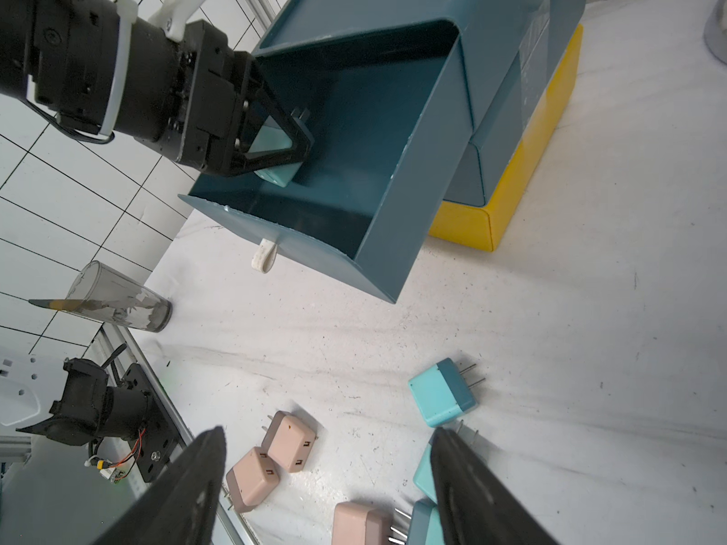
The spot at pixel <490, 186> and the spot at pixel <103, 24>: which of them is farther from the lens? -> the spot at pixel <490, 186>
Say the depth of the spot at pixel <271, 32>. -> 241 mm
Is the spot at pixel <572, 227> nearer to the camera than the spot at pixel <134, 512>, or the other way round? -> the spot at pixel <134, 512>
What's the camera's distance to the spot at pixel <645, 79>? -> 346 mm
